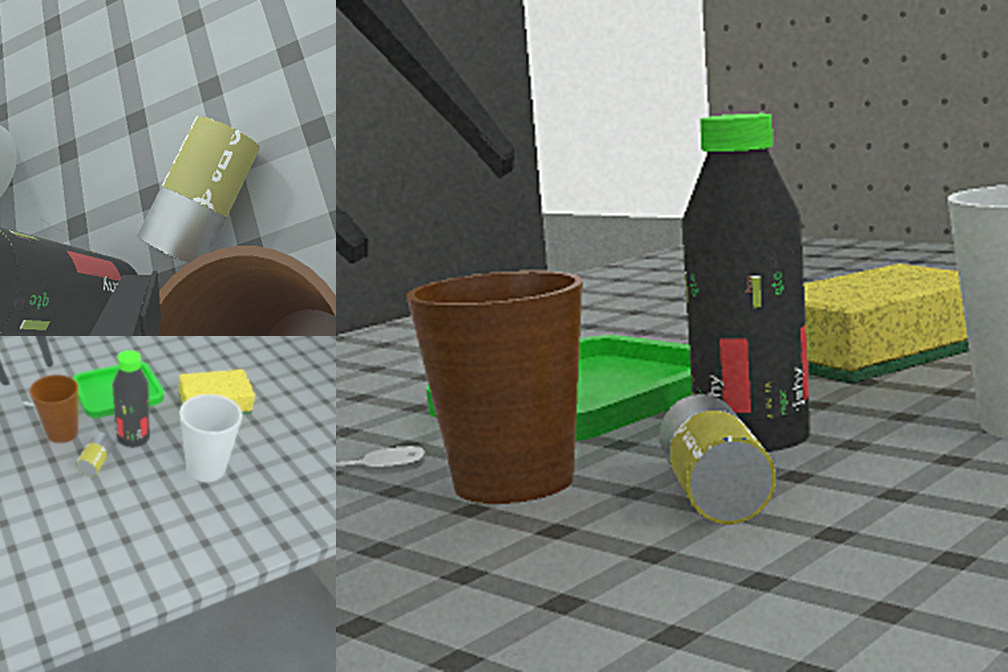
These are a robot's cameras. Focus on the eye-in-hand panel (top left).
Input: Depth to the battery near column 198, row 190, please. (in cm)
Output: ~23.5 cm
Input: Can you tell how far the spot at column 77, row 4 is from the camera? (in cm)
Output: ~35.4 cm
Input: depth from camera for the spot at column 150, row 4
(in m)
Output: ~0.325 m
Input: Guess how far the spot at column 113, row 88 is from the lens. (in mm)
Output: ~319 mm
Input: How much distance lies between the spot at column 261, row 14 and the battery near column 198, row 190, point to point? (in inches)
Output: ~4.3 in
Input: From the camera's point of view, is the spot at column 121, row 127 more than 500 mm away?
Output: no
